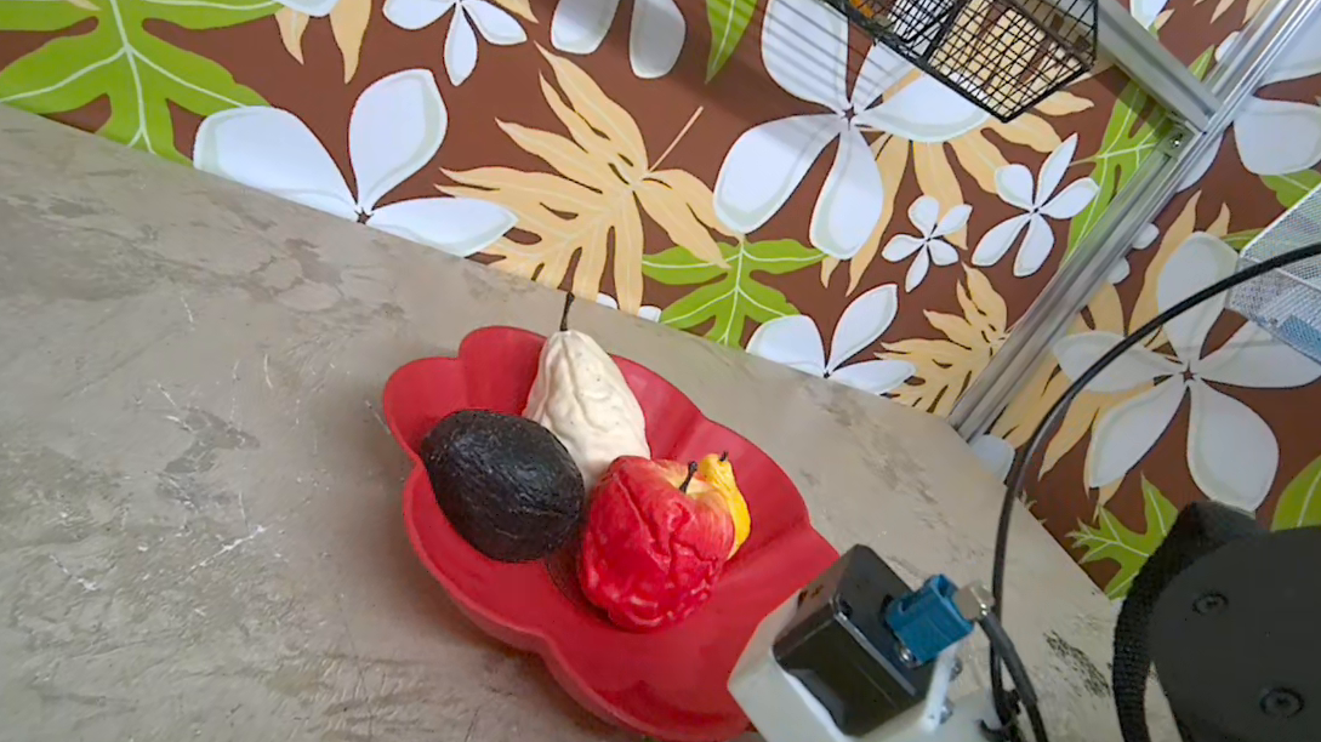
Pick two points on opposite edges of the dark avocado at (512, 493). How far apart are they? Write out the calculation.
Physical size ≈ 7.4 cm
Endpoints: (459, 411), (553, 554)
Apparent size = √((553 − 459)² + (554 − 411)²) = 171 px
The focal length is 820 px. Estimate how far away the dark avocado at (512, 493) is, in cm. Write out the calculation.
Distance = focal length × physical size / apparent size = 820 × 7.4 / 171 = 35.5 cm
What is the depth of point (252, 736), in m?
0.264
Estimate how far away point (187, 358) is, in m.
0.383
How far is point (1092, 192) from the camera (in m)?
0.868
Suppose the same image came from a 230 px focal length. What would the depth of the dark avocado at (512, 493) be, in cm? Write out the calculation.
Distance = focal length × physical size / apparent size = 230 × 7.4 / 171 = 10.0 cm
